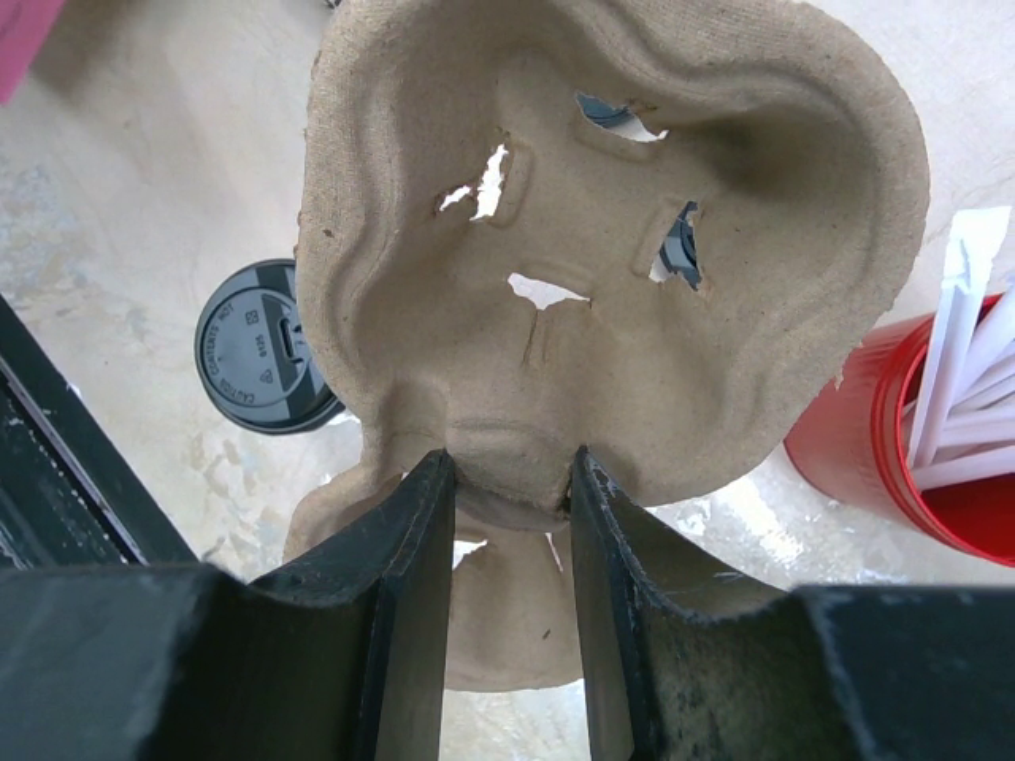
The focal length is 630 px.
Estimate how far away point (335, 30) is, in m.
0.092
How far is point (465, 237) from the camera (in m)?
0.143
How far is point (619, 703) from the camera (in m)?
0.068
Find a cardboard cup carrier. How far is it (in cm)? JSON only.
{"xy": [633, 240], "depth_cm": 14.7}
